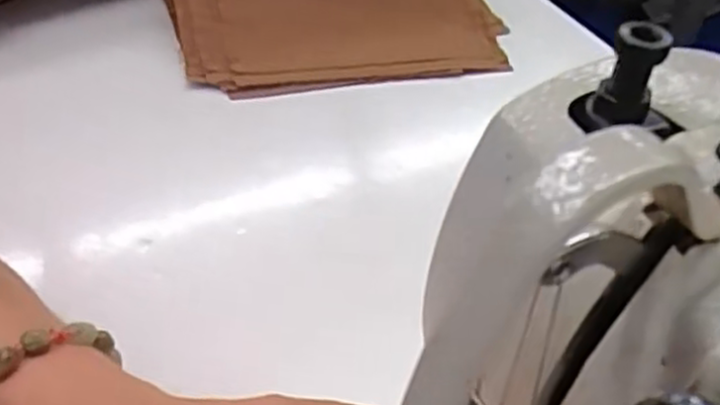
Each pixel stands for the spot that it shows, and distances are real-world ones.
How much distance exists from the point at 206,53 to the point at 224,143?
0.066 meters

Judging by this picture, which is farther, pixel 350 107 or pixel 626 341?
pixel 350 107

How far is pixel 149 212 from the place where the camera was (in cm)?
57.9

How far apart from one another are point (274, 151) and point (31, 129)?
0.590 feet

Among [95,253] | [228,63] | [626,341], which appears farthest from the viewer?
[95,253]

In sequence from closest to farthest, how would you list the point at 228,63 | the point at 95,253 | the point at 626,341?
the point at 626,341 → the point at 228,63 → the point at 95,253

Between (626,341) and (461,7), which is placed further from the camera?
(461,7)

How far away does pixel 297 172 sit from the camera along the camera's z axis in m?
0.566

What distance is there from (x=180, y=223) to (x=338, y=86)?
0.167 m

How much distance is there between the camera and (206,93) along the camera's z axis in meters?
0.526

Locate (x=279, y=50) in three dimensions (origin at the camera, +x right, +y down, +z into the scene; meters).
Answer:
(-0.059, -0.113, 0.547)

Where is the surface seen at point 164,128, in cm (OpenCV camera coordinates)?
(-14.3, -5.4, 54.1)

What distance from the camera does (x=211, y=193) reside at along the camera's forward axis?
0.574 m

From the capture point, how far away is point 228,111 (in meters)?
0.531

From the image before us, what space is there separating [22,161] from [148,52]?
0.417ft

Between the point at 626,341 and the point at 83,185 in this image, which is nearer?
the point at 626,341

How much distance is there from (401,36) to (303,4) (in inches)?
3.16

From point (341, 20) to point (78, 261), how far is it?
28.4 centimetres

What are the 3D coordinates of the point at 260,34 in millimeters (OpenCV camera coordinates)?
(-74, -125, 549)

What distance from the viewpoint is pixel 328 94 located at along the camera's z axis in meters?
0.541

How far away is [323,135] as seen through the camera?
550mm

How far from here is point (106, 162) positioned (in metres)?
0.560

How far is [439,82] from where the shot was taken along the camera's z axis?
55.8 cm
